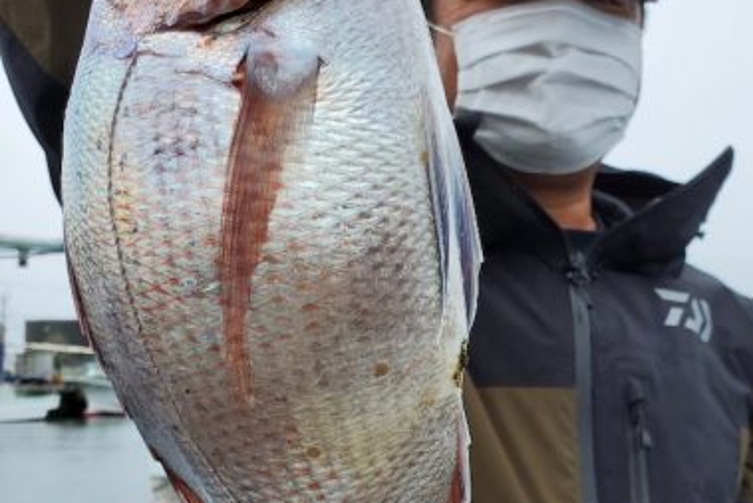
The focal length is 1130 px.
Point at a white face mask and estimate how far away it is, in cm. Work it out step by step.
Pixel: (547, 82)
Edges: (459, 76), (638, 88)
Apparent span = sqrt((638 - 459)^2 + (88 - 76)^2) = 179 px
True span ≈ 16.2 cm
Distance = focal length * true span / apparent span = 1130 * 16.2 / 179 = 102.3 cm
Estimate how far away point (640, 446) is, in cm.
98.4
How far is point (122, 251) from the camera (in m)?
0.674
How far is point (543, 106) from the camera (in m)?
1.010
